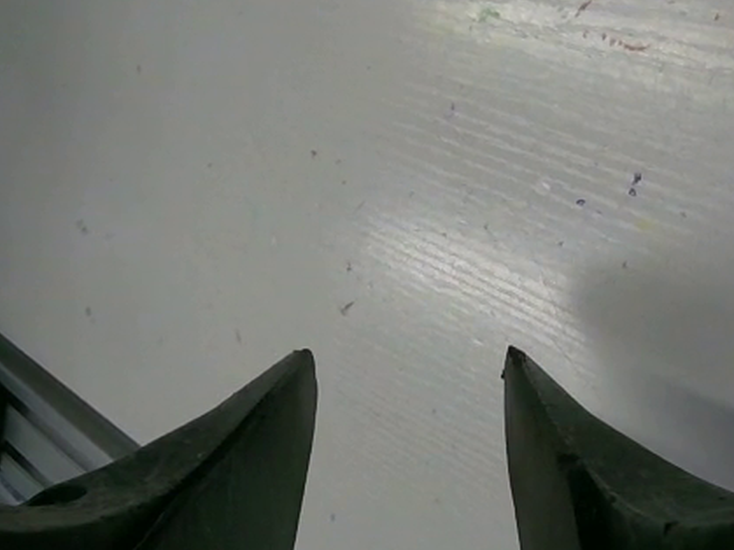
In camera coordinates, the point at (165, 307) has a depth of 31.0 centimetres.
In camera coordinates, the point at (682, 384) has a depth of 17.7 centimetres.
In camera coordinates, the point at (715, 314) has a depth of 17.1 centimetres.
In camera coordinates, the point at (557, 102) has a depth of 19.3 centimetres.
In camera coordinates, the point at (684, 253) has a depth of 17.4 centimetres.
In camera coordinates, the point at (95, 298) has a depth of 34.2 centimetres.
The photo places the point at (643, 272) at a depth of 18.1 centimetres.
